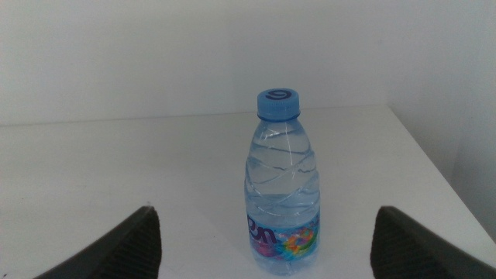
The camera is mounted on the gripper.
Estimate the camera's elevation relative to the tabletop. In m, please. 0.259
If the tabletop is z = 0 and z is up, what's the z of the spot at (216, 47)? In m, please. 0.122
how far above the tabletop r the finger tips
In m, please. 0.175
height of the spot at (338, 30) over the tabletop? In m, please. 0.141
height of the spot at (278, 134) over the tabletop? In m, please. 0.141
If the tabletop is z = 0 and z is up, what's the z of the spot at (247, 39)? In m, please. 0.133
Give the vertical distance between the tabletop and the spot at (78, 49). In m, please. 0.130
